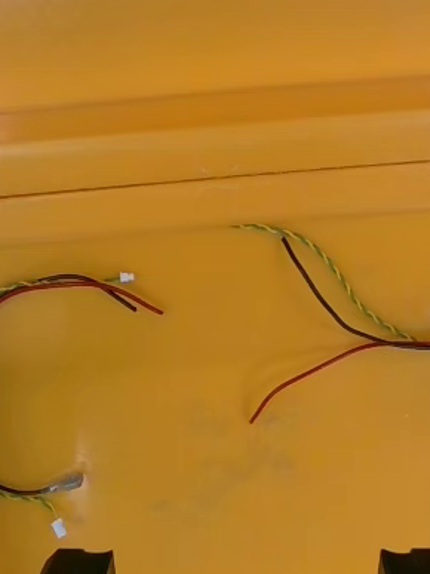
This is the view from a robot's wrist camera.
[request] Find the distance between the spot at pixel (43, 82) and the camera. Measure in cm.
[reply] Roughly 22.5 cm.
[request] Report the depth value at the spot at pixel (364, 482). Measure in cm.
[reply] Approximately 29.4 cm.
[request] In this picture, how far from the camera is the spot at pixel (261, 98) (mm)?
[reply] Somewhere near 212 mm.
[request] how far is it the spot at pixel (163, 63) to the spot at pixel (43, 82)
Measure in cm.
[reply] Approximately 4.6 cm.
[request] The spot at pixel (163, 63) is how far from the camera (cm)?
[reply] 22.1 cm or so.
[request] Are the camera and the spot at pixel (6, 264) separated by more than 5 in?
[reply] Yep
